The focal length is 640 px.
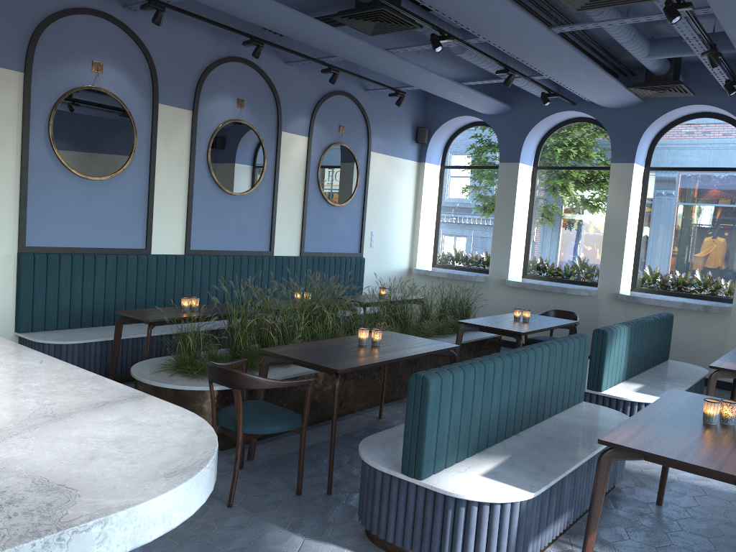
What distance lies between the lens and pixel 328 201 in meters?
8.57

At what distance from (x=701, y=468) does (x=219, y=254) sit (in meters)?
5.64

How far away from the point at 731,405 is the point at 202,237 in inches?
213

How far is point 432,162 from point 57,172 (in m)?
6.04

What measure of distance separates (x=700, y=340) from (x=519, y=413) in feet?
16.6

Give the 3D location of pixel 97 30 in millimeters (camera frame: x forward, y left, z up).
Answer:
(5867, 2491, 2259)

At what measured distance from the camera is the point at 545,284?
865 centimetres

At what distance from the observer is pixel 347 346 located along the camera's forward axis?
455 cm

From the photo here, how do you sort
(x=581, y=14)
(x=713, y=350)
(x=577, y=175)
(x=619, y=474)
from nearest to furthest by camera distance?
(x=619, y=474)
(x=581, y=14)
(x=713, y=350)
(x=577, y=175)

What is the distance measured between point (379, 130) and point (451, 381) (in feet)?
22.2

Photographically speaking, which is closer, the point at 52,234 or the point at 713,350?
the point at 52,234

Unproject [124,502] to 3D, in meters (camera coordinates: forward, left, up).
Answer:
(1.14, 0.44, -0.41)

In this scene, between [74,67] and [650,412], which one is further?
[74,67]

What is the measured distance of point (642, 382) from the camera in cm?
553

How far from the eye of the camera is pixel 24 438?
4.62 ft

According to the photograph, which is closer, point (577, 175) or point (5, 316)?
point (5, 316)

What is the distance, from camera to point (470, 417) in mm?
3306

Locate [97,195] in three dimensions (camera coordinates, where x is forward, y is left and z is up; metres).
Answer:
(6.04, 2.56, 0.76)

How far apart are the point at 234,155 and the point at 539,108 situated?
4395mm

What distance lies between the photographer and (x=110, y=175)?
6.09m

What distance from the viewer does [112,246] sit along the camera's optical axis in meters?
6.22

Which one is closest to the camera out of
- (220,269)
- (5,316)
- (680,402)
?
(680,402)

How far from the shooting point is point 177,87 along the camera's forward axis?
6588 millimetres
